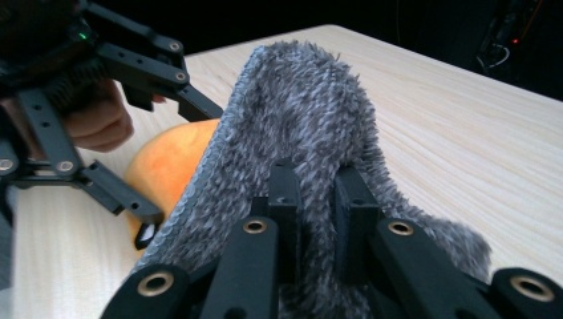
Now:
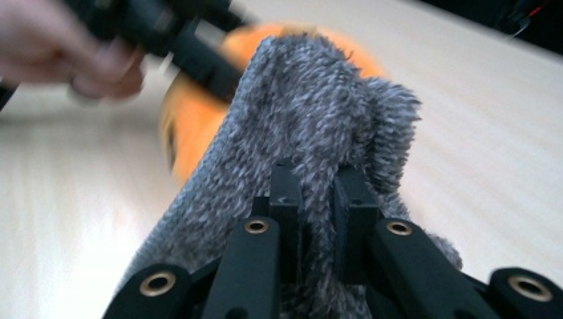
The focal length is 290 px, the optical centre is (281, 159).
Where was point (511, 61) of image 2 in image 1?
[482, 94]
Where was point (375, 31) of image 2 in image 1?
[357, 72]
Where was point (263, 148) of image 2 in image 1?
moved
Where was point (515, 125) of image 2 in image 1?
[485, 153]
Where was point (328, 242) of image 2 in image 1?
moved
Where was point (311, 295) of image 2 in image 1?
moved
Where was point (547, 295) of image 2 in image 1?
on the gripper
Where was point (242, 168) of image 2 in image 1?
moved
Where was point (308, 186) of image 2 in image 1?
moved
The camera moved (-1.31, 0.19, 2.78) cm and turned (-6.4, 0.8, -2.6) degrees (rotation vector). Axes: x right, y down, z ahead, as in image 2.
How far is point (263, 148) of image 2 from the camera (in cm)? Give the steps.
Match in image 1: it moved, so can't triangulate
Depth: about 9.3 cm
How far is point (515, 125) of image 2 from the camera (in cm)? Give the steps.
Match in image 1: (485, 153)
Lens distortion: small
Corrected for the turn = (485, 153) rotated by (6.4, -0.8, 2.6) degrees = (481, 130)
Shift in x = 481 - 515 = -34 px
Pixels from centre = 481 - 281 = 200 px
Depth = (focal length * move right - pixels from centre * move ahead) / shift = (290 * (-1.31) - 200 * 2.78) / (-34) = (-379.9 - 556) / (-34) = -935.9 / (-34) = 27.5 cm
